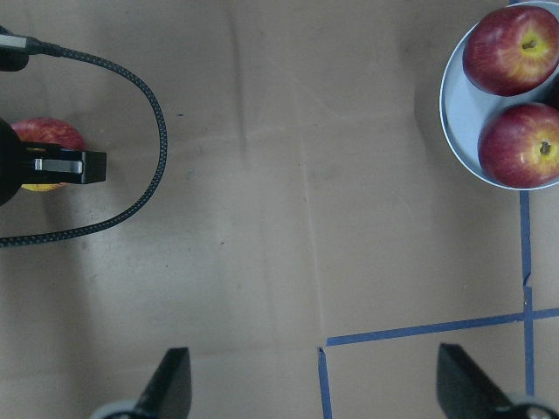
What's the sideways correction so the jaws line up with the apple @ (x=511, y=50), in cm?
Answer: right: 18.4
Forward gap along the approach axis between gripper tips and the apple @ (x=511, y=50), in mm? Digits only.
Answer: 201
